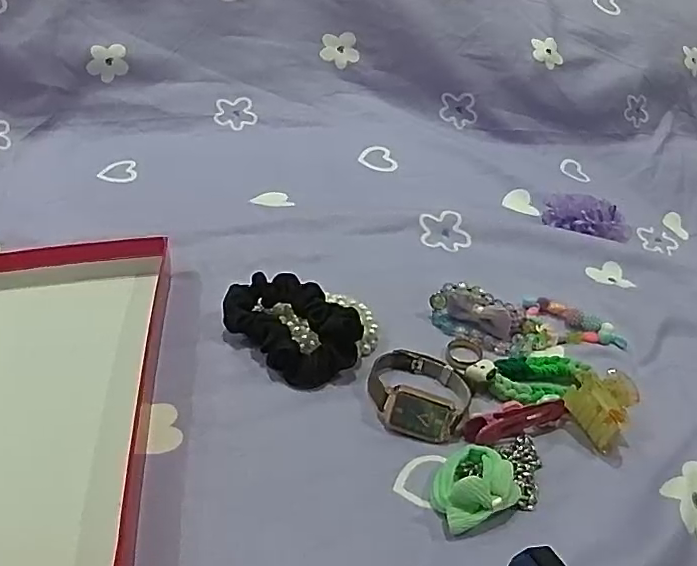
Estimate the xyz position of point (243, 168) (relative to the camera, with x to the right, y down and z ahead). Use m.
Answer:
(-0.092, -0.104, 0.546)

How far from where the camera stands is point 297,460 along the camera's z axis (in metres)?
0.282

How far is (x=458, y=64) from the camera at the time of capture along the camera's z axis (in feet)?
2.146

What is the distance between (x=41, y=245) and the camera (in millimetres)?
445

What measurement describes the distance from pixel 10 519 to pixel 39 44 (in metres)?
0.479

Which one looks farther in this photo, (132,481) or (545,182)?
(545,182)

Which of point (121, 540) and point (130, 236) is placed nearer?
point (121, 540)

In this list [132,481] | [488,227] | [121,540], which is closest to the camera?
[121,540]

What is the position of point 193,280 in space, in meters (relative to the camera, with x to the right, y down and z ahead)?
(-0.106, -0.003, 0.417)

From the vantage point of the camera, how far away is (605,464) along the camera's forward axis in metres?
0.297

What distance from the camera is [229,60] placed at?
614 millimetres

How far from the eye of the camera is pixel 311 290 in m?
0.369

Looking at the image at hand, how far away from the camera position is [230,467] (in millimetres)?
272

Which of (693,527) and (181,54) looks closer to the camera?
(693,527)

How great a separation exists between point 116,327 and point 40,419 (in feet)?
0.296

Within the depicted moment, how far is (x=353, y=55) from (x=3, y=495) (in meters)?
0.560

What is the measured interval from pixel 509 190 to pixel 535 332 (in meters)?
0.247

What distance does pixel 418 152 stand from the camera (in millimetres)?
621

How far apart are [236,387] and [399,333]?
0.365 feet

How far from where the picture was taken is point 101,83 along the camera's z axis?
56.1 centimetres

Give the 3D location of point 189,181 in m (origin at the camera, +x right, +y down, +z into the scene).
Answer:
(-0.135, -0.090, 0.519)

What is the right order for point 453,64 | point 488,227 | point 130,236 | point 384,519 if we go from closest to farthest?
1. point 384,519
2. point 130,236
3. point 488,227
4. point 453,64

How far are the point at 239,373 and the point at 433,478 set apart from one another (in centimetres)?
12.4
